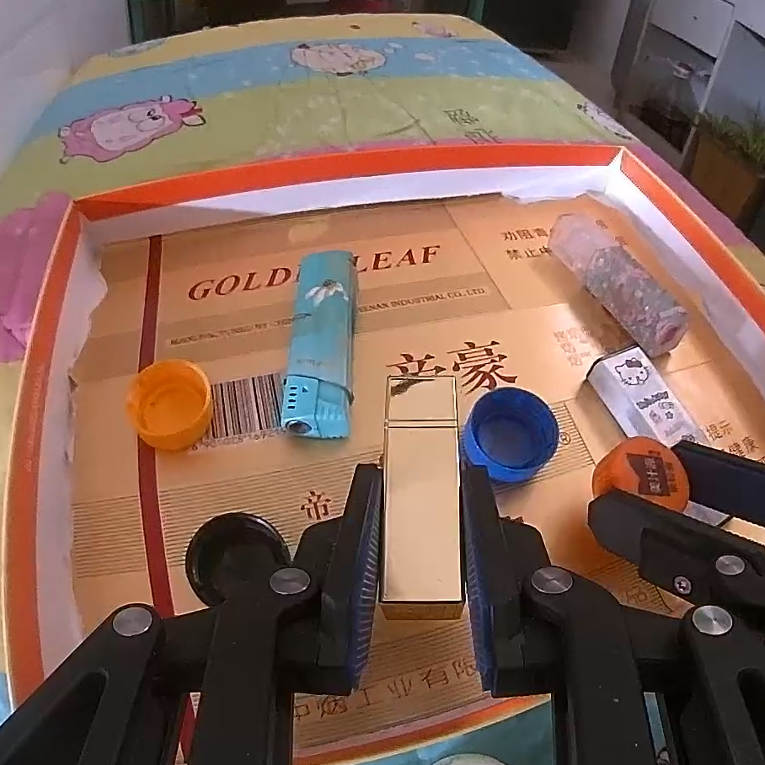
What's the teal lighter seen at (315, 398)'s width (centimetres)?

~2.2 centimetres

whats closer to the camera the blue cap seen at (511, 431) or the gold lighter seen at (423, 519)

The gold lighter

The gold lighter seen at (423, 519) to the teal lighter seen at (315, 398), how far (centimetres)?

~6.5 centimetres

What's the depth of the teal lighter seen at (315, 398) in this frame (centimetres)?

~16.2 centimetres

